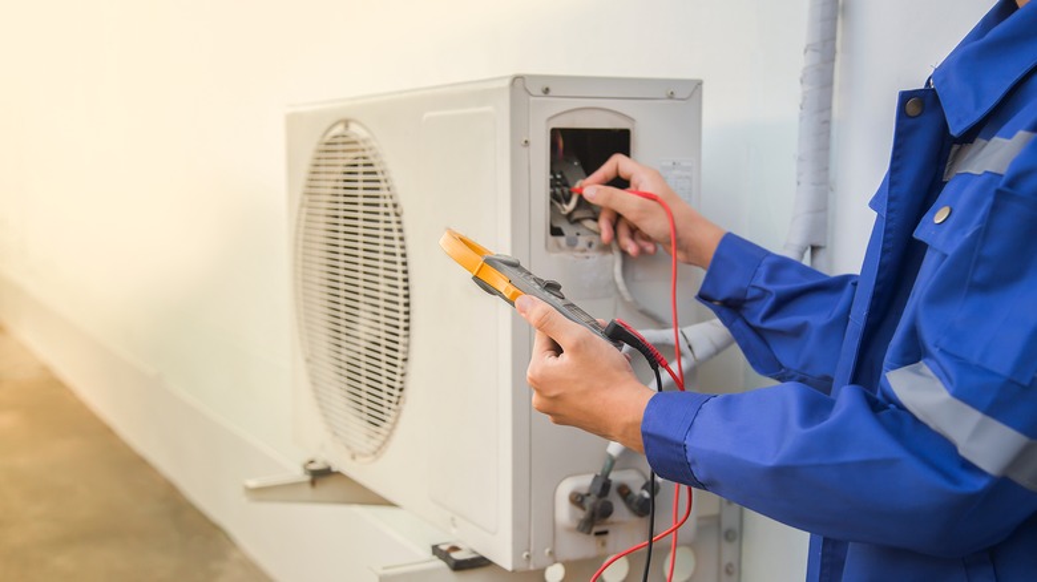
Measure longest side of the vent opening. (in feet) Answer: 1.4
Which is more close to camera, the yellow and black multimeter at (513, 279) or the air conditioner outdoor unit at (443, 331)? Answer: yellow and black multimeter
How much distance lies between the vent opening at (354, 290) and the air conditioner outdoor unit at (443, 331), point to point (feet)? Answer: 0.7
